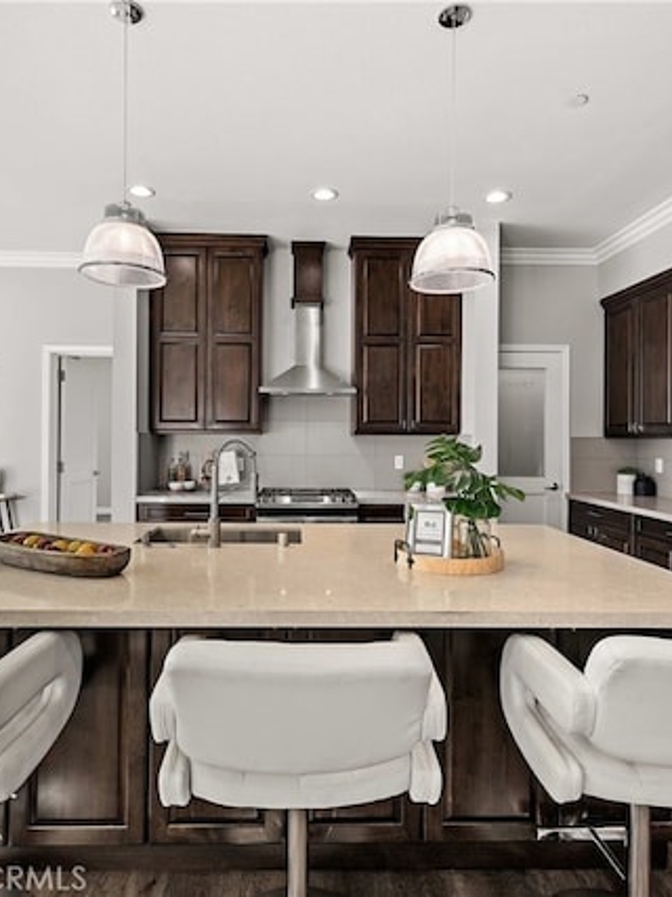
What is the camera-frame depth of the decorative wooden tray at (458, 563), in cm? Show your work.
Opposite edges: (398, 559), (504, 555)
True span across the view ≈ 32.5 cm
Span in the image = sqrt((504 - 398)^2 + (559 - 555)^2) = 106 px
Focal length ≈ 680 px
Depth = focal length * true span / span in the image = 680 * 32.5 / 106 = 208.5 cm
